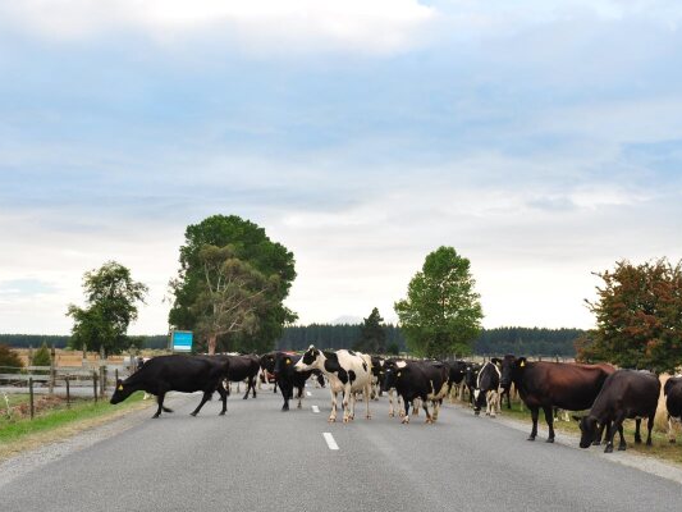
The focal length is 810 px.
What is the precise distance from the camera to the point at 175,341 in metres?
57.0

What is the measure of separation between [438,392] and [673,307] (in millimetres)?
13878

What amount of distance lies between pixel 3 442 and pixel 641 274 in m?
26.0

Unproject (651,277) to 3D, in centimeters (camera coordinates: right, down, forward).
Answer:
(1289, 87, 3366)

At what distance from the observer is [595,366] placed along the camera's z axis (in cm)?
1896

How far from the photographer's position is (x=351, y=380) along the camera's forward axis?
2309 cm

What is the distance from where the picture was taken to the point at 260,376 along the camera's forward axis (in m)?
44.1

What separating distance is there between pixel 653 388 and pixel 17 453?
12779 millimetres

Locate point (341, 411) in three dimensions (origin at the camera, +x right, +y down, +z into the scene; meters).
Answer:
(0.00, 4.88, 25.32)

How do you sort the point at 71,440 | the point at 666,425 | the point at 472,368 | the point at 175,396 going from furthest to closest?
the point at 175,396, the point at 472,368, the point at 666,425, the point at 71,440

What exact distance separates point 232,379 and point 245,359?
1093 millimetres

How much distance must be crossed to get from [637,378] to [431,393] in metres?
6.89

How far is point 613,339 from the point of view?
3341 cm

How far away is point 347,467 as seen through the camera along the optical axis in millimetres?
12160

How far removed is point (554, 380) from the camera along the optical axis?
60.8 feet

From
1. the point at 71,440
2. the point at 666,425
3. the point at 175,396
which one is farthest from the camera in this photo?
the point at 175,396

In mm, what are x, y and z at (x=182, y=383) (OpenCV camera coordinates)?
(-5107, 4095, 25872)

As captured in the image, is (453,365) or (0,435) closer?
(0,435)

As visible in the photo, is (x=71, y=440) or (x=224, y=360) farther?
(x=224, y=360)

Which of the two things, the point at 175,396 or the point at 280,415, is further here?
the point at 175,396

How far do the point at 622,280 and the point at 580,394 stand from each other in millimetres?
16455

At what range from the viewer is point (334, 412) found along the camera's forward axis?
21297 mm

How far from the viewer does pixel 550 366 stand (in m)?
18.8
